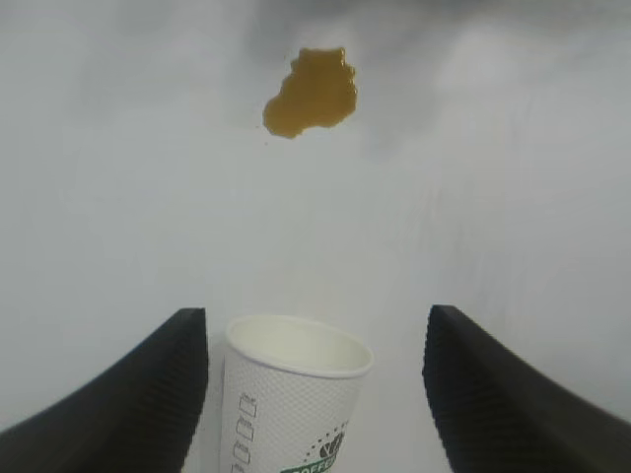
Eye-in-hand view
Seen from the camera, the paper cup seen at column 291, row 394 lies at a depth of 26.3 centimetres.
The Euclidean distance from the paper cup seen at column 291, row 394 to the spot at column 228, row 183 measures 15.3 centimetres.
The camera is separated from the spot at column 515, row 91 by 34.0 centimetres.
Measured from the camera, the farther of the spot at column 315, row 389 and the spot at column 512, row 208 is the spot at column 512, row 208.
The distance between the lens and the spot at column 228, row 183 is 35.1 centimetres.
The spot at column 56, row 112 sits 35.2 centimetres from the camera.
